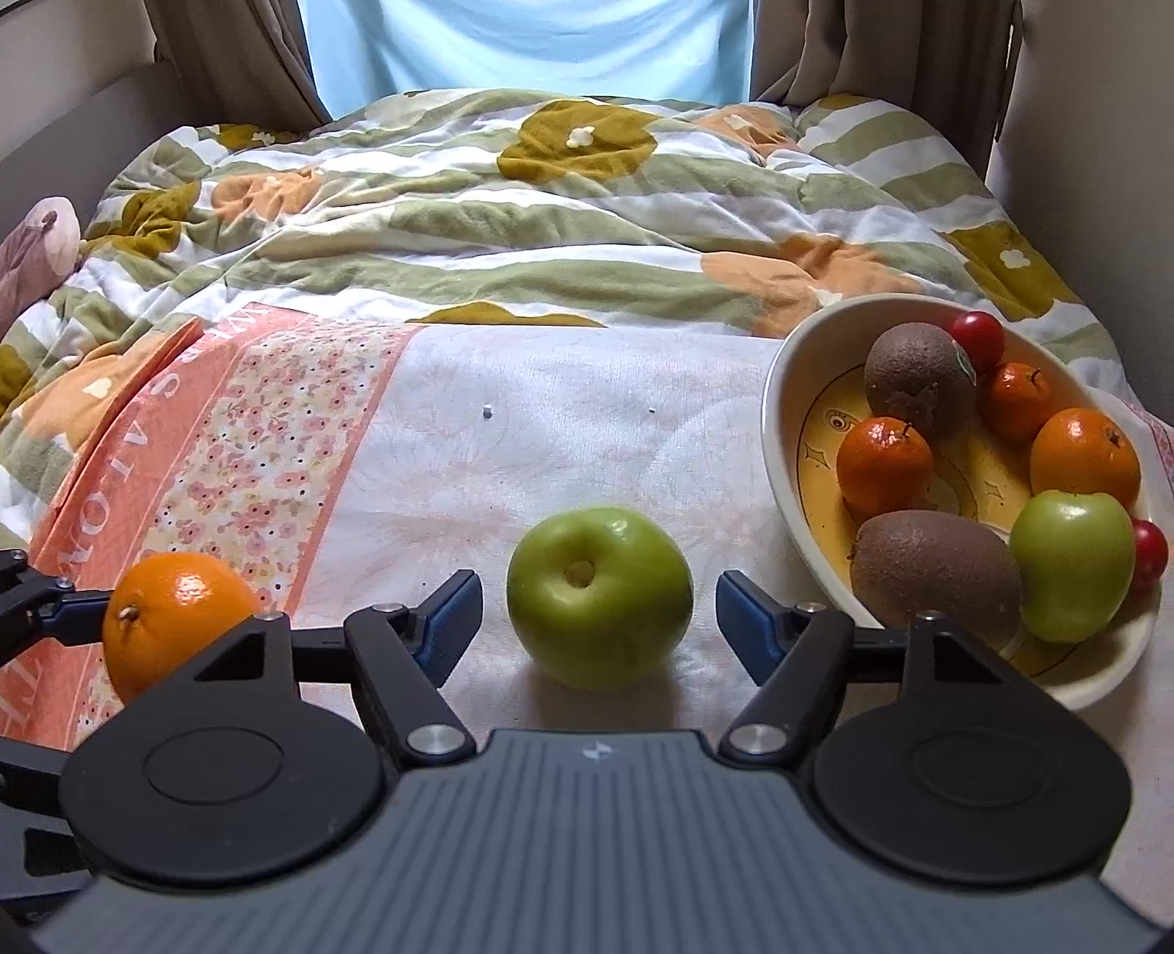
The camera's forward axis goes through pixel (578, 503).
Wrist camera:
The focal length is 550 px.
Find the green apple in the camera frame (x forward, y left, z up) and report its coordinates in centimeters. (13.4, -0.2, -3.6)
